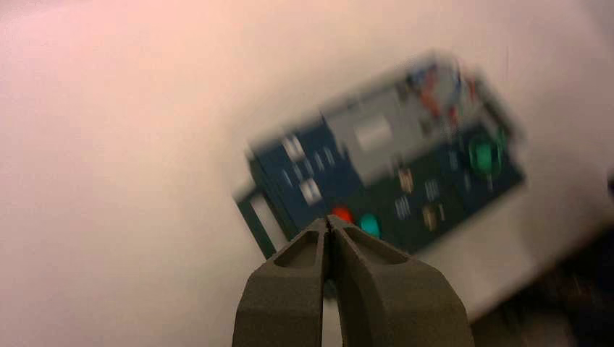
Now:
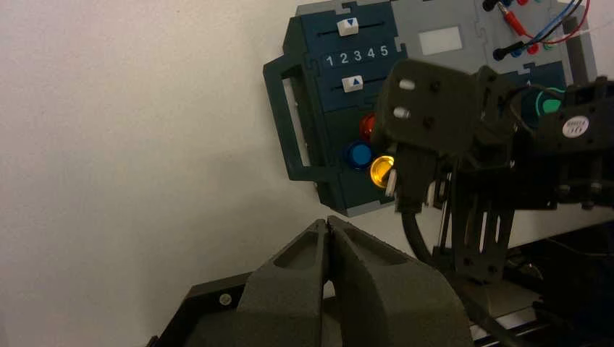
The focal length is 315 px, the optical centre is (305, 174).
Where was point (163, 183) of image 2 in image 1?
[175, 321]
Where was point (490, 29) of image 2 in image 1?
[413, 115]
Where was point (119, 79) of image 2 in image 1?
[123, 239]
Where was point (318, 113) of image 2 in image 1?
[291, 226]
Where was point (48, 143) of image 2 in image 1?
[69, 313]
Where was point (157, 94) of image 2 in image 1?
[156, 243]
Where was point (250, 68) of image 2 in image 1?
[230, 198]
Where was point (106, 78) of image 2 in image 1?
[112, 242]
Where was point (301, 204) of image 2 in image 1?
hidden
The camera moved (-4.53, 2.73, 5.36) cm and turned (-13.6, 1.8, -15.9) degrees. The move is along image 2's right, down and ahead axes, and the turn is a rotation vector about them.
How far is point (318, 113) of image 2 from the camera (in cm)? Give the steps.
In image 1: (291, 226)
Lens distortion: small
Corrected for the turn = (291, 226) rotated by (13.6, -1.8, 15.9) degrees = (278, 145)
Parallax in x = 278 - 318 = -40 px
Pixels from centre = 278 - 305 = -27 px
Depth = (focal length × move right - pixels from centre × move ahead) / parallax = (315 × (-4.53) - (-27) × 5.36) / (-40) = (-1426.95 - (-144.72)) / (-40) = -1282.23 / (-40) = 32.1 cm
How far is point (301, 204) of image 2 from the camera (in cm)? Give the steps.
In image 1: hidden, so can't triangulate
Estimated depth ≈ 39.6 cm
